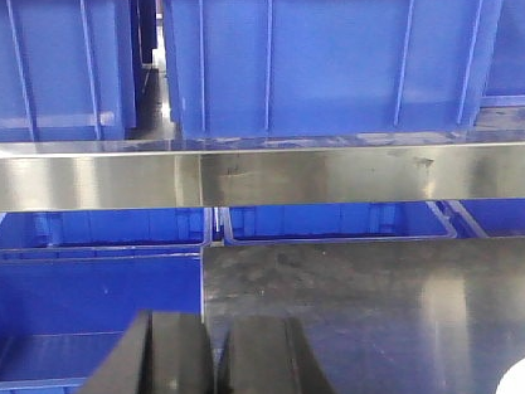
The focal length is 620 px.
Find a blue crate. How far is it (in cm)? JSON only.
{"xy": [282, 49], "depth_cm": 61.2}
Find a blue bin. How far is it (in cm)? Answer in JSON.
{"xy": [83, 234], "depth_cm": 143.2}
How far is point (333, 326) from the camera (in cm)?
51.4
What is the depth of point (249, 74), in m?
0.62
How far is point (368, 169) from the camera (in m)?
0.60
